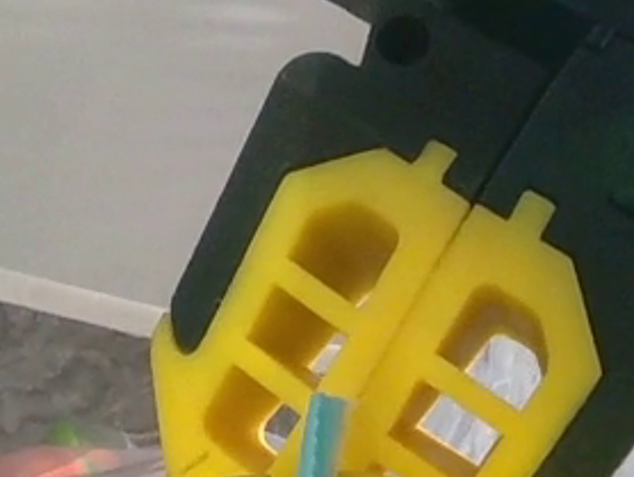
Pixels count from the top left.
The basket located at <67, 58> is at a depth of 419 mm.
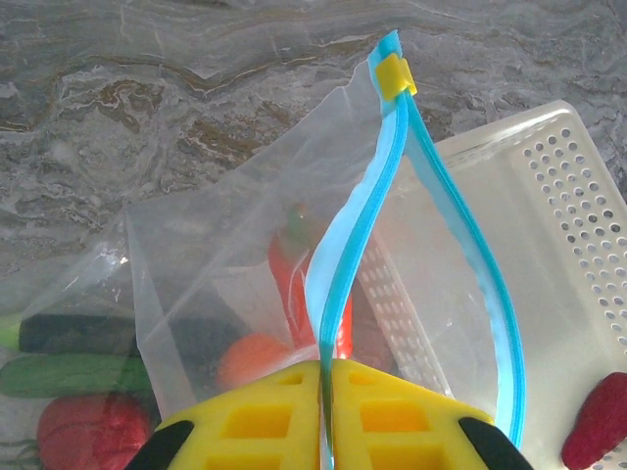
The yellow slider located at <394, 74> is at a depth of 126 mm.
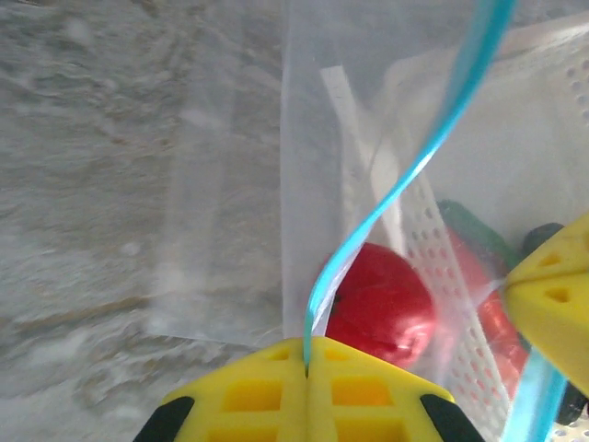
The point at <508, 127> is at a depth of 356 mm.
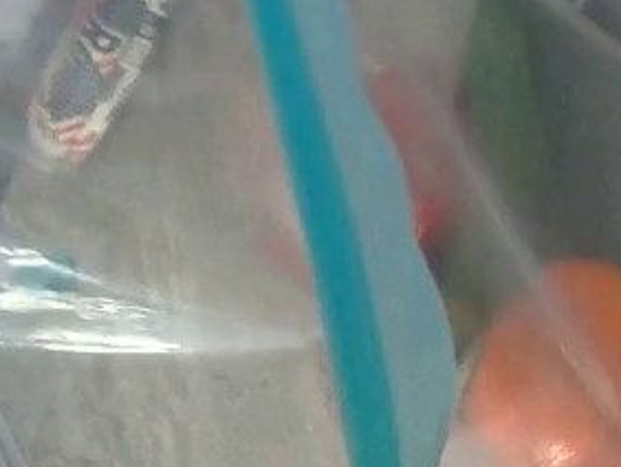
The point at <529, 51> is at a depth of 309 mm.
